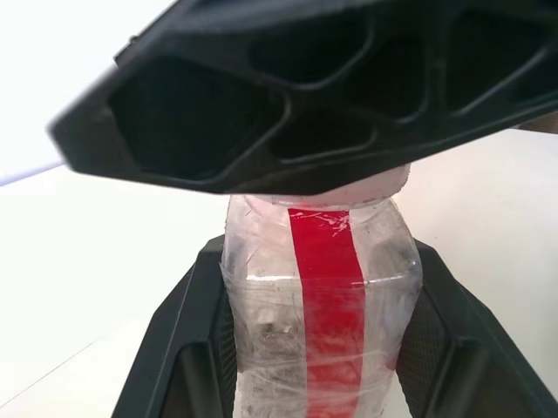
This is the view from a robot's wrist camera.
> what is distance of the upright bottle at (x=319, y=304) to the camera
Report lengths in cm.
6.1cm
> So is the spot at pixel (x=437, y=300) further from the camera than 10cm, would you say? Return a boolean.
false
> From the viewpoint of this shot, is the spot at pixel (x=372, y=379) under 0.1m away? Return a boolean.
true
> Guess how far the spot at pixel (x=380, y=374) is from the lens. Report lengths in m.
0.070m
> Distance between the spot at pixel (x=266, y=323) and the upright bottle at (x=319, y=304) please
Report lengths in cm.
1.1cm
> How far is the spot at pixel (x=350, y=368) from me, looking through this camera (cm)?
6.8cm
